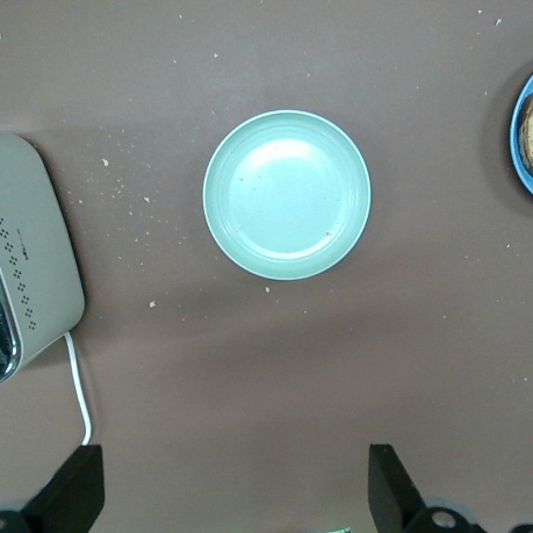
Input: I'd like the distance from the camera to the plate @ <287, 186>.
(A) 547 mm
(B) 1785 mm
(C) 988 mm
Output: (A)
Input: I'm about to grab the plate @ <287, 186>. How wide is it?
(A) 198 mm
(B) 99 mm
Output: (A)
